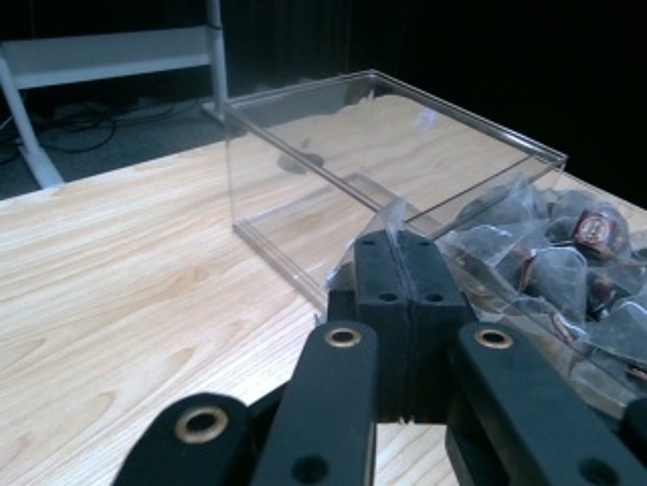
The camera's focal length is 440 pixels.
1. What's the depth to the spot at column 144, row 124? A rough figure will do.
From the viewpoint of this photo, the spot at column 144, row 124 is 1.78 meters away.
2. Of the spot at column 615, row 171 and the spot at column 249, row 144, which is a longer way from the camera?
As for the spot at column 615, row 171 and the spot at column 249, row 144, the farther away is the spot at column 615, row 171.
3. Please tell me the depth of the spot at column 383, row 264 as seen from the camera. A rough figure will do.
From the lens, the spot at column 383, row 264 is about 0.09 meters away.
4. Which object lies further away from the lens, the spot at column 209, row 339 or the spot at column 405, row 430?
Of the two, the spot at column 209, row 339 and the spot at column 405, row 430, the farther is the spot at column 209, row 339.
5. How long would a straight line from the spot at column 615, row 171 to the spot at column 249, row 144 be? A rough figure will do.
Straight-line distance, the spot at column 615, row 171 to the spot at column 249, row 144: 0.81 meters.
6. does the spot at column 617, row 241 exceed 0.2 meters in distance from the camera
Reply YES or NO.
YES
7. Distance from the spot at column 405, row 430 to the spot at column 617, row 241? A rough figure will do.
Taking depth into account, the spot at column 617, row 241 and the spot at column 405, row 430 are 0.16 meters apart.
